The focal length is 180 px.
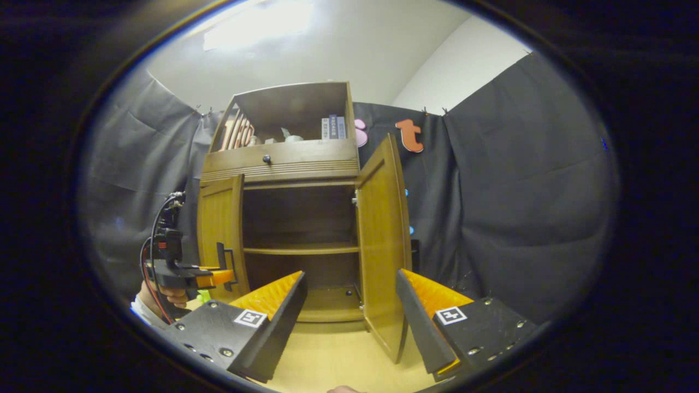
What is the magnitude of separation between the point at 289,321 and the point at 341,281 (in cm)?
82.4

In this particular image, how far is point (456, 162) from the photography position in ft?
3.480

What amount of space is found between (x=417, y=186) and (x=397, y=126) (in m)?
0.491

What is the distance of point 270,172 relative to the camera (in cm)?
46.9

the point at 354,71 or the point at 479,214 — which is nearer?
the point at 479,214

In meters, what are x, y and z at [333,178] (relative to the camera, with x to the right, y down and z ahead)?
(-0.049, -0.075, 0.504)

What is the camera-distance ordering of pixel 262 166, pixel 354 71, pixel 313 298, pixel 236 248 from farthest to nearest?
pixel 354 71
pixel 313 298
pixel 262 166
pixel 236 248

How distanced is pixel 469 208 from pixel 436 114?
3.356ft

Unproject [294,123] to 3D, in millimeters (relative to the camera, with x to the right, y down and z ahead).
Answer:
(-327, -506, 884)

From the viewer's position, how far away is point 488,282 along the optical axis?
652mm

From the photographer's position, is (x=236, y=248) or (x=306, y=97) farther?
(x=306, y=97)

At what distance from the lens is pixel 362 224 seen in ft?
1.502

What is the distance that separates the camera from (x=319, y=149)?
507 mm

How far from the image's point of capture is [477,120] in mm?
847

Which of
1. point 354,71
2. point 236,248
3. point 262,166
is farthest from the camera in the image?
point 354,71

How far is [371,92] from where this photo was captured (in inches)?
79.30

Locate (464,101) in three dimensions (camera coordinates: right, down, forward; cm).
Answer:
(89.2, -87.7, 93.7)

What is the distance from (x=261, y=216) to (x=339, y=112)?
2.394 ft

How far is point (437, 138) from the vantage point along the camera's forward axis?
111.5cm

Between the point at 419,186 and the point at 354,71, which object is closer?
the point at 419,186

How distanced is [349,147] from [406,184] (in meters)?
0.577

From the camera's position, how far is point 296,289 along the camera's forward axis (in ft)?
0.376

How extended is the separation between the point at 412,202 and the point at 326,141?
65.8cm
